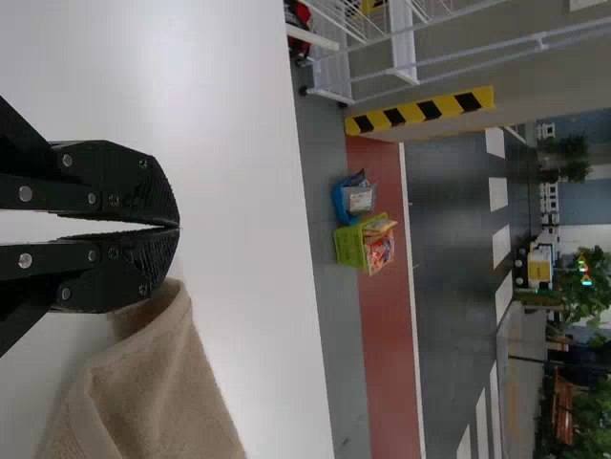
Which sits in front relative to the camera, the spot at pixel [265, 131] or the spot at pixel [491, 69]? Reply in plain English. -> The spot at pixel [265, 131] is closer to the camera.
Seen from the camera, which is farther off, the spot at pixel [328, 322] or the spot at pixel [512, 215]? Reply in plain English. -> The spot at pixel [512, 215] is further.
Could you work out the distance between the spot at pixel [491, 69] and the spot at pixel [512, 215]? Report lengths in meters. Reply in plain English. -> Around 7.01 meters, point to point.
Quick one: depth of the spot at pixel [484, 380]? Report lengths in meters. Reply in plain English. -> The spot at pixel [484, 380] sits about 5.08 meters away.
